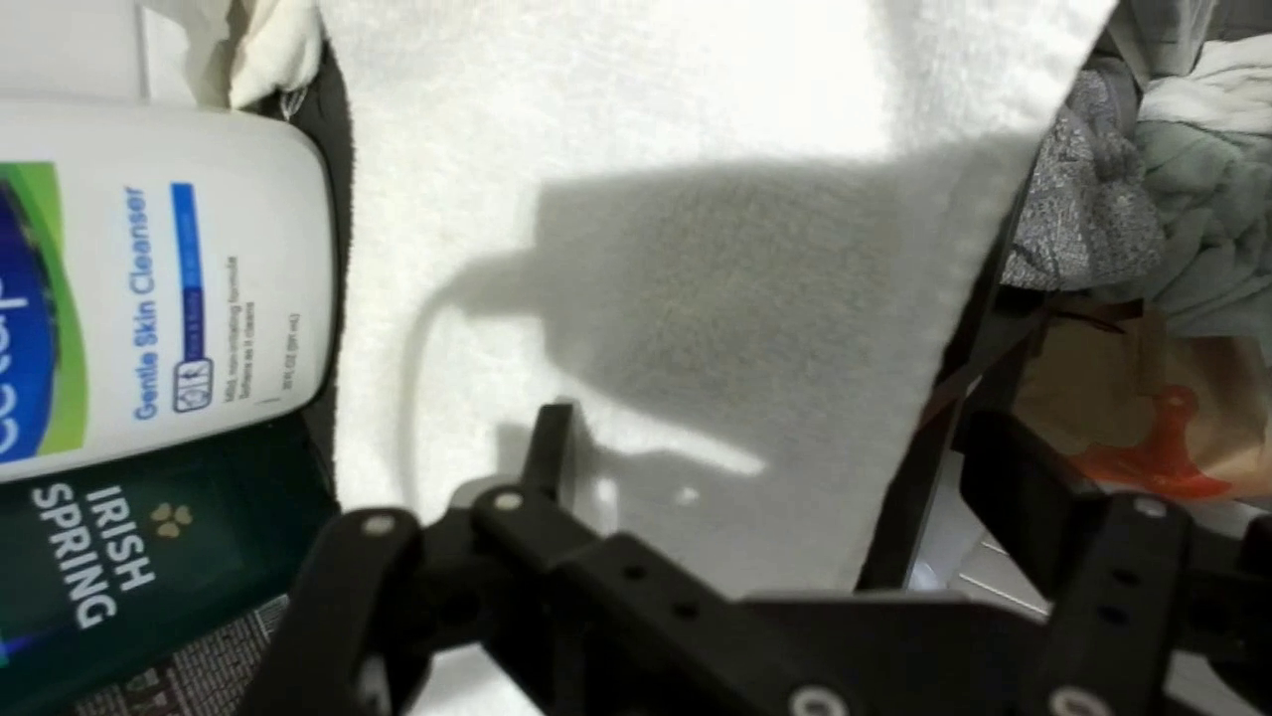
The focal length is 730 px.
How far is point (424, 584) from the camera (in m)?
0.109
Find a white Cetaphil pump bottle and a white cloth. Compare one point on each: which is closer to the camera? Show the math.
White Cetaphil pump bottle: pixel (170, 247), depth ≈ 20.2 cm
White cloth: pixel (1216, 100), depth ≈ 76.2 cm
Depths: 20.2 < 76.2
Closer: white Cetaphil pump bottle
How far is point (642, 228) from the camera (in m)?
0.155
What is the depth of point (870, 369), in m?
0.140
